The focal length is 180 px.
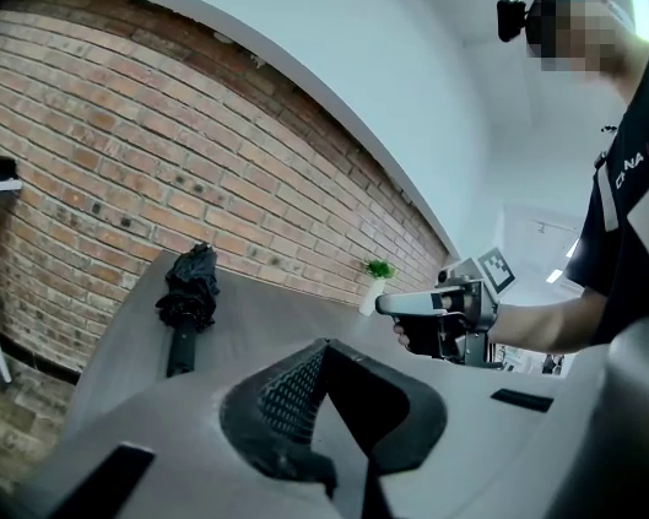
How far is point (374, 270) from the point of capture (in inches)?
35.51

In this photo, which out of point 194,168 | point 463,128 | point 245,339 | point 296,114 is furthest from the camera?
point 463,128

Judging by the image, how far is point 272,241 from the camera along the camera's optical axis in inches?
26.41

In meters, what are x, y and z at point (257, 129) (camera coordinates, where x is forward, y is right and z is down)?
(0.516, -0.227, -0.430)

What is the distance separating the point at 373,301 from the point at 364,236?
33.8 cm

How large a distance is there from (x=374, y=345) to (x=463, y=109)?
5.495 ft

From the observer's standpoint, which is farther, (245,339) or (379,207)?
(379,207)

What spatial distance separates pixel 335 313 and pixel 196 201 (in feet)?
2.09

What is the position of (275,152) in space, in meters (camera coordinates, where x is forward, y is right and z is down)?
(0.574, -0.172, -0.369)

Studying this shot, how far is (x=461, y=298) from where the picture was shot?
0.20m

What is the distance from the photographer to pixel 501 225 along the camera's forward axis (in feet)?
4.50

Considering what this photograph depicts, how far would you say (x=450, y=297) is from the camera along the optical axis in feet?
0.65

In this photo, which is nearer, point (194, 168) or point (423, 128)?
point (194, 168)

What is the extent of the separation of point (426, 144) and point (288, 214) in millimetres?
795

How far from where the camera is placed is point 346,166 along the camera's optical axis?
0.74 metres

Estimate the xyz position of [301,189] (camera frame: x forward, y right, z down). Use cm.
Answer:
(66.8, -8.9, -26.4)

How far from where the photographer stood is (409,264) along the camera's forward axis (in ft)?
4.07

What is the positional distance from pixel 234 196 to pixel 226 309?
14.38 inches

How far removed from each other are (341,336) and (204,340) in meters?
0.39

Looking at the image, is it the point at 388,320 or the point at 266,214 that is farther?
the point at 388,320

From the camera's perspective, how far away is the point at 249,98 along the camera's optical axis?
0.46 m

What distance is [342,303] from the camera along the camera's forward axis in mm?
948

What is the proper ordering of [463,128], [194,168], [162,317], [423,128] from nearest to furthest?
[162,317], [194,168], [423,128], [463,128]
